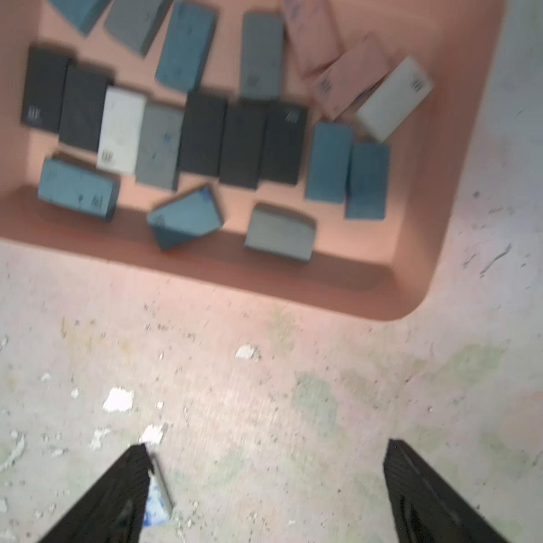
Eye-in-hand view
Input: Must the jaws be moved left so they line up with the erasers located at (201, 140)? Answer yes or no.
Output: Yes.
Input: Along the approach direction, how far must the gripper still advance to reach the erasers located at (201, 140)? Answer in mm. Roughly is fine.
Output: 146
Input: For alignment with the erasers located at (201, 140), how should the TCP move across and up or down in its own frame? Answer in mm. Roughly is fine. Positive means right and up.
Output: -37, 75
